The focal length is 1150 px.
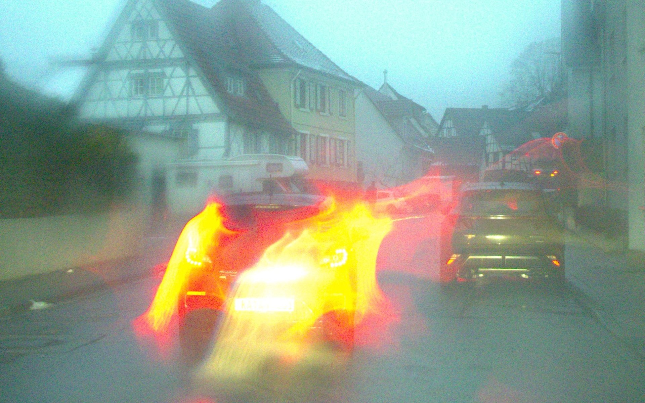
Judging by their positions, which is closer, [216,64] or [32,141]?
[32,141]

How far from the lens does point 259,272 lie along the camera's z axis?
9610 millimetres

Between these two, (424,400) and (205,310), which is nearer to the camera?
(424,400)

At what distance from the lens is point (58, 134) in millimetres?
19344

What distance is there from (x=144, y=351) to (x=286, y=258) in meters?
1.41

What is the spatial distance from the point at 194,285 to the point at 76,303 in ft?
21.4

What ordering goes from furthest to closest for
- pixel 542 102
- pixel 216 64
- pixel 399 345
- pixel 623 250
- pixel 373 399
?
pixel 216 64, pixel 542 102, pixel 623 250, pixel 399 345, pixel 373 399

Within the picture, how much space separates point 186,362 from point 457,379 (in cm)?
224

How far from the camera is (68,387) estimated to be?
877cm

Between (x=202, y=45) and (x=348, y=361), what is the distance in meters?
43.7

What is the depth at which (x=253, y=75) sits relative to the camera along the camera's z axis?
54.1 meters

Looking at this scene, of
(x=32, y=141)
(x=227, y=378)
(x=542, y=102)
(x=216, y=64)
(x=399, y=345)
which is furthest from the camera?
(x=216, y=64)

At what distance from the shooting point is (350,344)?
31.4ft

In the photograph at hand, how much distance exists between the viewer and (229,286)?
963cm

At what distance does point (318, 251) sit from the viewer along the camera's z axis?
968 centimetres

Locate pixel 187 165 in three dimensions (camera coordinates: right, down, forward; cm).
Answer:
(-523, -125, 4524)

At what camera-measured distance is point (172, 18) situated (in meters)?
51.8

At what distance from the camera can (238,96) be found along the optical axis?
5194 cm

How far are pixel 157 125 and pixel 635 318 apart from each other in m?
40.7

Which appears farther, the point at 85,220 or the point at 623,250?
the point at 623,250

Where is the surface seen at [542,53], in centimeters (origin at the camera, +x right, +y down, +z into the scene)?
(795, -512, 4123)

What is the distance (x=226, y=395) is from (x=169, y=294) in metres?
0.95

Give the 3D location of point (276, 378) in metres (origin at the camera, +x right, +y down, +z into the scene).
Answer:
(-0.36, 1.48, 9.45)
